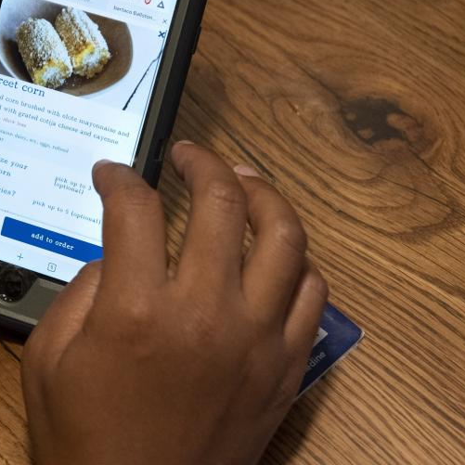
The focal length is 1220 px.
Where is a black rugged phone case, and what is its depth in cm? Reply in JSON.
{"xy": [160, 112], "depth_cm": 46.7}
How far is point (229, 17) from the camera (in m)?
0.521
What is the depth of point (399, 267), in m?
0.485
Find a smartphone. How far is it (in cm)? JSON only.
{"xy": [56, 98], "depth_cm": 47.5}
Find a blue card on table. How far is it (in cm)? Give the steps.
Pixel: (329, 344)
Opposite edges: (298, 396), (345, 316)
Size in the image = √((345 - 298)² + (396 - 316)²) = 93 px
Real size ≈ 3.6 cm
Distance from the camera = focal length · real size / size in the image = 1220 · 3.6 / 93 = 47.2 cm
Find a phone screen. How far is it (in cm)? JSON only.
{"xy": [56, 109], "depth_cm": 47.5}
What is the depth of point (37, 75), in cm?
47.6
